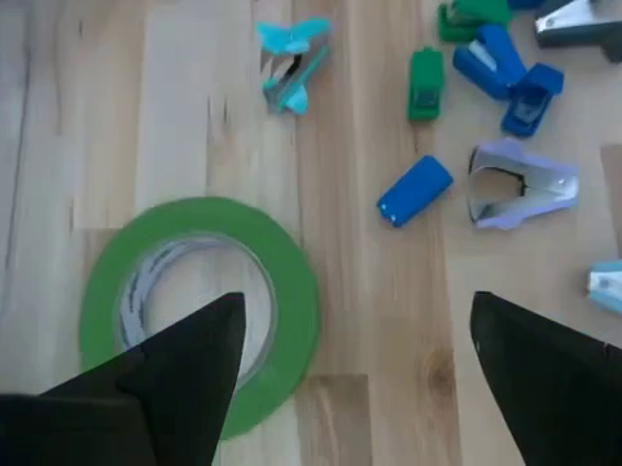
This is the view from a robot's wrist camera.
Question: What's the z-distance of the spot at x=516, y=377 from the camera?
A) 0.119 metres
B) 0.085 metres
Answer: B)

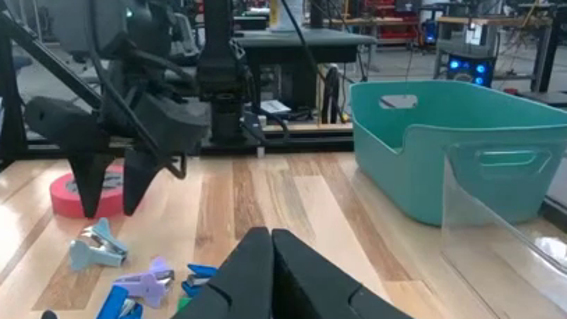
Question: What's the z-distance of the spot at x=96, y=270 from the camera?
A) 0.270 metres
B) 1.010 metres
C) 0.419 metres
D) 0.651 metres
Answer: C)

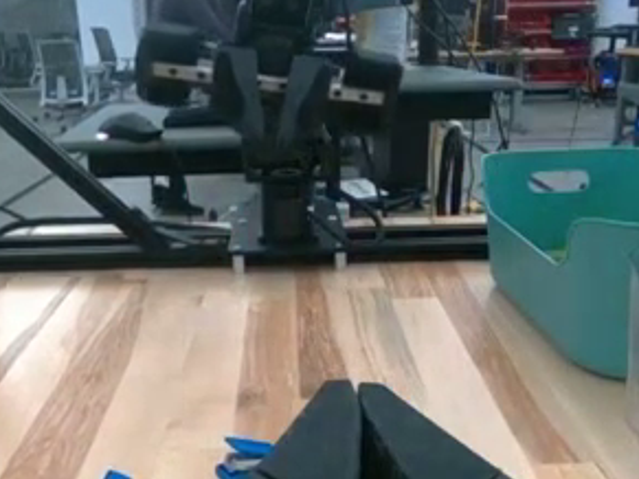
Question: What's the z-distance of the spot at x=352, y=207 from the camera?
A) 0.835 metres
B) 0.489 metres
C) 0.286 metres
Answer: A)

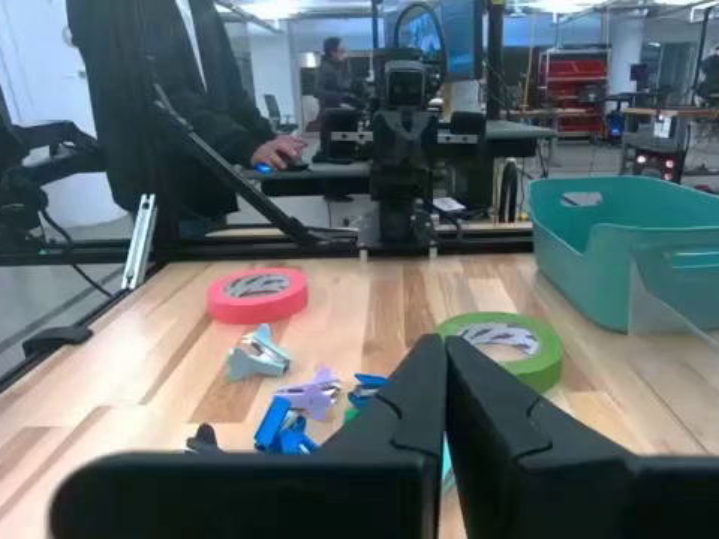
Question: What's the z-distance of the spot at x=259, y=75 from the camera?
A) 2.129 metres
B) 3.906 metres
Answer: B)

